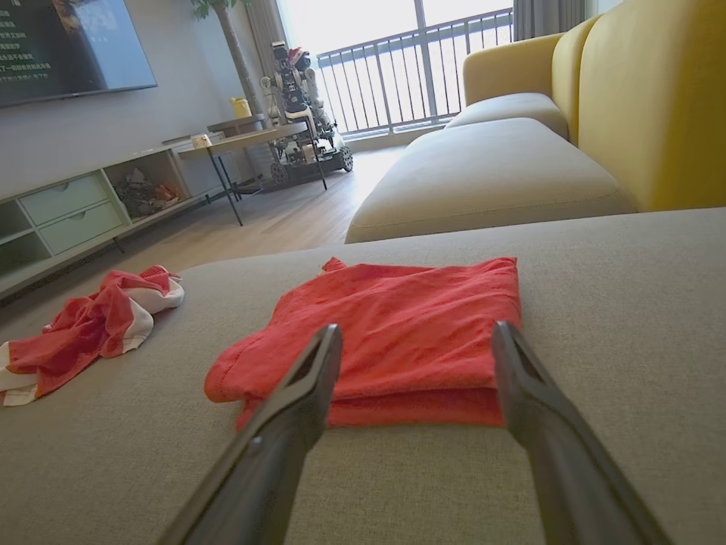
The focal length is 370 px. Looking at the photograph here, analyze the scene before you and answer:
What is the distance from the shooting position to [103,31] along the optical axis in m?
2.627

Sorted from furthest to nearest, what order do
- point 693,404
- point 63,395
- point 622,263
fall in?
1. point 63,395
2. point 622,263
3. point 693,404

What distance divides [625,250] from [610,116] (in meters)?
0.720

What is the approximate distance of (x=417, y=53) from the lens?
3.772 meters

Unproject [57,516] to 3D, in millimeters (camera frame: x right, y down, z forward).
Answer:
(-217, 172, 268)

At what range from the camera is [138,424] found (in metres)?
0.318

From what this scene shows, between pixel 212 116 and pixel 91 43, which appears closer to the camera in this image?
pixel 91 43

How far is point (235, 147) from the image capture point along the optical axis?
90.66 inches

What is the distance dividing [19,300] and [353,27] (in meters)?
3.571

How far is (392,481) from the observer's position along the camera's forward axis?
0.685 ft

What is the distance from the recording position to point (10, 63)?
216.1 centimetres

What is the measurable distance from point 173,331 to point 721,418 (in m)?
0.489

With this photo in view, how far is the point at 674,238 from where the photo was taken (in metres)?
0.347

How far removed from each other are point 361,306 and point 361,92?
428.7cm

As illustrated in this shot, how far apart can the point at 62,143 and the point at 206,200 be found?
3.319 feet

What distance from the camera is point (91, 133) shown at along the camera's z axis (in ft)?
8.367

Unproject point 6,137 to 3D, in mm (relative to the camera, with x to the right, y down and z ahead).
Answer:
(-1853, -701, 2149)

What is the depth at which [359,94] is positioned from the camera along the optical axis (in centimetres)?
415.0

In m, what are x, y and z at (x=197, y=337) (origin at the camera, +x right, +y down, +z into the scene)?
(-0.173, 0.069, 0.413)

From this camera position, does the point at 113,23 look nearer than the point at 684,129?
No

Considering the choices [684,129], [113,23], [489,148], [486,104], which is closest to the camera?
[684,129]

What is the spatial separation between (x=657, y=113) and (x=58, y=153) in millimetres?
2885

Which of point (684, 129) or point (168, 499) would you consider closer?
point (168, 499)
